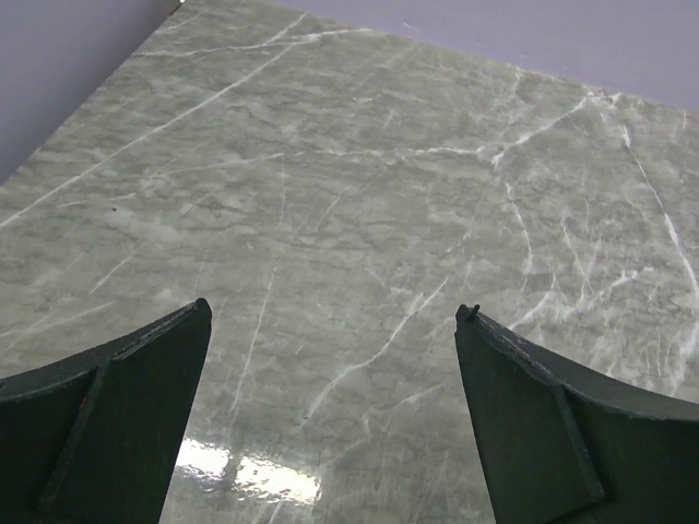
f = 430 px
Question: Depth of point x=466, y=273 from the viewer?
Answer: 11.0 inches

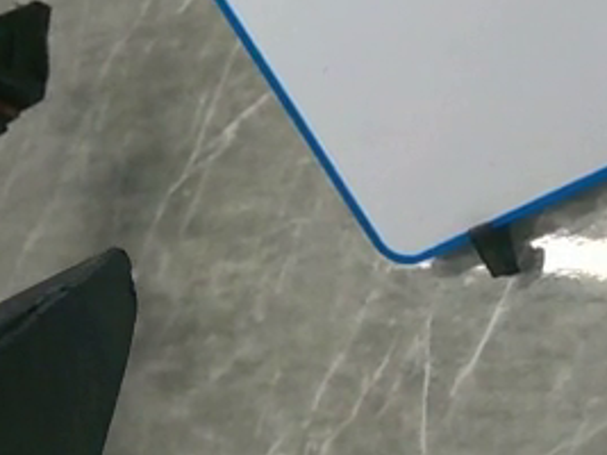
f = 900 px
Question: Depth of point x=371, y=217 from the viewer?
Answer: 19.9 inches

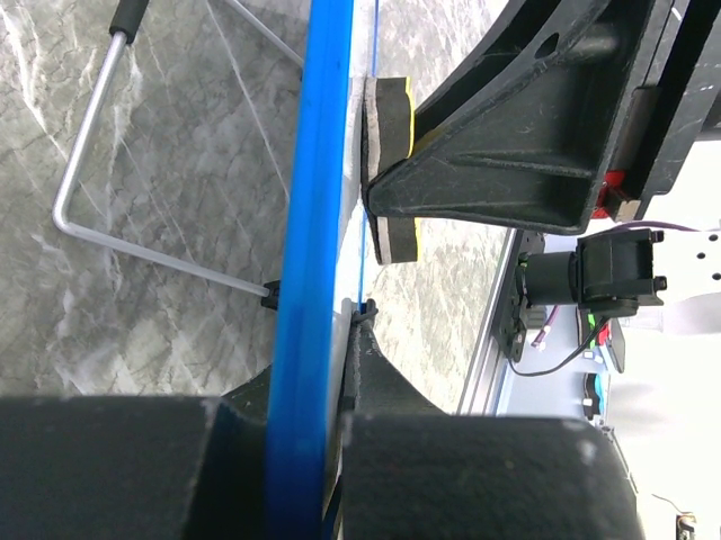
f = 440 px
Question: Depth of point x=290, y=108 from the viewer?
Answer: 10.8 inches

